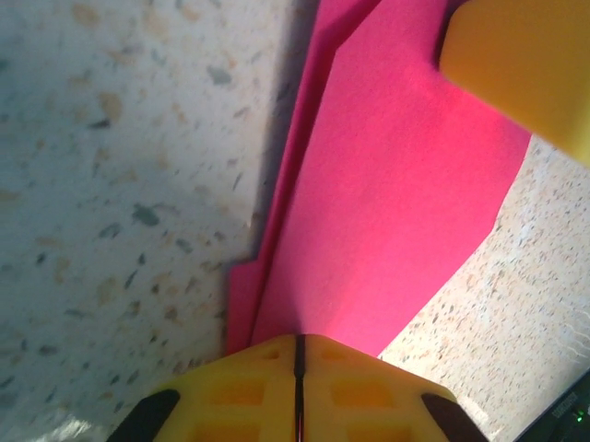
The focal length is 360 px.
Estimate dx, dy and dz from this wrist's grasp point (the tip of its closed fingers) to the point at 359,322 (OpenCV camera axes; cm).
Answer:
(1.8, -0.3, 1.5)

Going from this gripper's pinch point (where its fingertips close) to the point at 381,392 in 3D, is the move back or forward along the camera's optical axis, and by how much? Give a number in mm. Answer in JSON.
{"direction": "back", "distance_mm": 27}

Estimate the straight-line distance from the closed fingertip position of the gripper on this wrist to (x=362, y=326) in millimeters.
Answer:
26

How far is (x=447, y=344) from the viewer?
0.151 m

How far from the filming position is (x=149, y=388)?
7.4 cm

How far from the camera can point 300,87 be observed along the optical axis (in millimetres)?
68

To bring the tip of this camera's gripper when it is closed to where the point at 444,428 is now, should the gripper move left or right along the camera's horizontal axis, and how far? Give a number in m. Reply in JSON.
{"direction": "right", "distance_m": 0.021}

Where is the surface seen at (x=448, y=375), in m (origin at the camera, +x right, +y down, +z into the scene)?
(0.071, 0.071, 0.164)

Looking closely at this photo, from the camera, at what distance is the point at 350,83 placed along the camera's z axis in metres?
0.075

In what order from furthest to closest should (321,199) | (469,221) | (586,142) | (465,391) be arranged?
1. (465,391)
2. (469,221)
3. (321,199)
4. (586,142)

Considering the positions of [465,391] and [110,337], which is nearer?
[110,337]

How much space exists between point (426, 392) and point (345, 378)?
15mm

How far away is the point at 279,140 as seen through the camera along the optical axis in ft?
0.229

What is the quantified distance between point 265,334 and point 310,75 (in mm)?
58

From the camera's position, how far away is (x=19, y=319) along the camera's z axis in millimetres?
56

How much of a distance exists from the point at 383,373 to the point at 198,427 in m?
0.035

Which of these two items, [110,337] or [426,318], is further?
[426,318]

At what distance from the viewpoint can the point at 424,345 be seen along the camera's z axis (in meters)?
0.139

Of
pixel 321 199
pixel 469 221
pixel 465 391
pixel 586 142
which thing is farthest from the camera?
pixel 465 391

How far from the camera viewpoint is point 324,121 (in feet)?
0.244

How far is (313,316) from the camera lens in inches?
3.69

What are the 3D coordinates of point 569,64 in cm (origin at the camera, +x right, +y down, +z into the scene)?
(4.6, -2.6, 5.9)

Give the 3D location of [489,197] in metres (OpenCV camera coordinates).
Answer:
(0.068, -0.008, 0.125)

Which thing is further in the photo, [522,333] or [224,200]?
[522,333]

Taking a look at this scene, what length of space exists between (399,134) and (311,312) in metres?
0.050

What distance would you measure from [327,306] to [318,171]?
0.038 m
